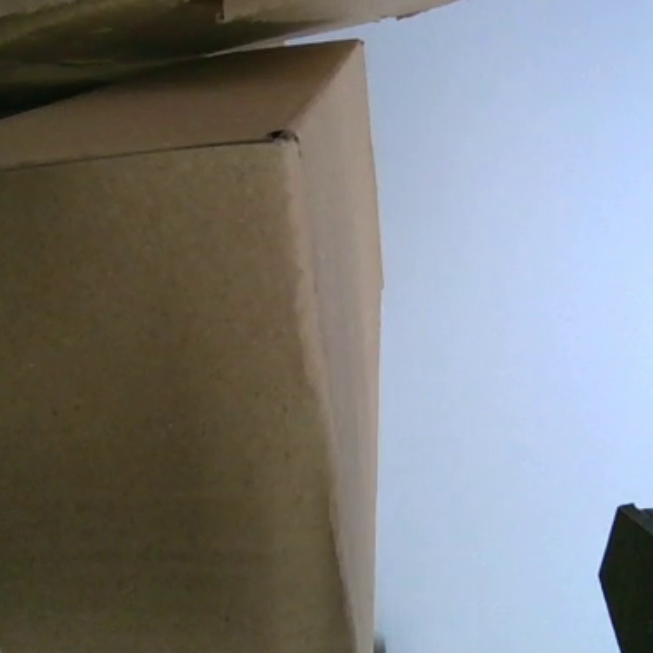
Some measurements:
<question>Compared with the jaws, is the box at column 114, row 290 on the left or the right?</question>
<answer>Going by the photo, left.</answer>
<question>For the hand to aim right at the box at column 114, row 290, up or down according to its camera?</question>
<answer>Camera frame says up.</answer>
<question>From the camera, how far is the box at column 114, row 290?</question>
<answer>I'd estimate 67 mm.</answer>
